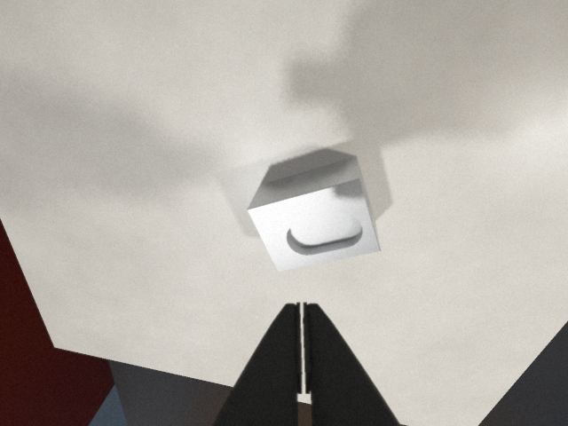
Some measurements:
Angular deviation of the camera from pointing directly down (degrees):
31°
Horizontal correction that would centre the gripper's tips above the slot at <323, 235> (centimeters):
0.6 cm
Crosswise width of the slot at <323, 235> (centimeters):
2.3 cm
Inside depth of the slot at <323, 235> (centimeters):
0.7 cm
